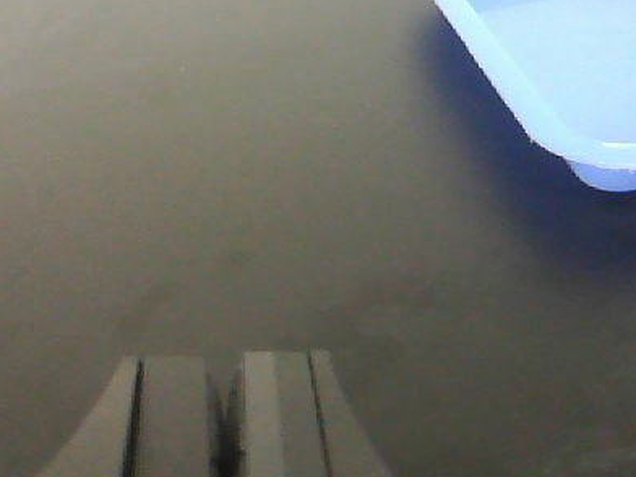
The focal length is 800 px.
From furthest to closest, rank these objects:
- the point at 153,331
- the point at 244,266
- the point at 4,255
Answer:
the point at 4,255
the point at 244,266
the point at 153,331

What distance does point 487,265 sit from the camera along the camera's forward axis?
0.995ft

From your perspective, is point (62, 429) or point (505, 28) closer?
point (62, 429)

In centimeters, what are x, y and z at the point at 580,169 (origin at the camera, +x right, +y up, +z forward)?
(10.1, 2.7, 32.5)

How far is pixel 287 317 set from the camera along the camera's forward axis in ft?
0.962

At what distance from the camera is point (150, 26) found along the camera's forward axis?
1.642 ft

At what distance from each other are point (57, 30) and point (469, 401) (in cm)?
38.8

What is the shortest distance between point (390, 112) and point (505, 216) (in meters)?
0.092

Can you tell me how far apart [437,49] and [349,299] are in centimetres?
18.6

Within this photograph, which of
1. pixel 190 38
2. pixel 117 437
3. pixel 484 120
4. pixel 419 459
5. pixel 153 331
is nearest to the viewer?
pixel 117 437

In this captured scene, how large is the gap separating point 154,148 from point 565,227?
7.59 inches

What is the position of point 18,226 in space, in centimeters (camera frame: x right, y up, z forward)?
(-13.7, 0.5, 35.3)

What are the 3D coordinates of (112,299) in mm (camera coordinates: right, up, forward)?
(-81, -24, 310)

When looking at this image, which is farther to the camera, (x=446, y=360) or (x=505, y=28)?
(x=505, y=28)

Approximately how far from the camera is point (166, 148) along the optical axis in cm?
38.8

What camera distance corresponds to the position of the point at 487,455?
0.801 feet

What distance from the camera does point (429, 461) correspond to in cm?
24.4

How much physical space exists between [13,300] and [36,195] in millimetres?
72

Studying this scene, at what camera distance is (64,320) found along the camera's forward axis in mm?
303

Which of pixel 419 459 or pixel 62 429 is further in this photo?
pixel 62 429

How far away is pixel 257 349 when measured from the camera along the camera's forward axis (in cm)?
28.5

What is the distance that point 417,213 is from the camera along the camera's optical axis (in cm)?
32.9

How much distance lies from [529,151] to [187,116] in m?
0.170
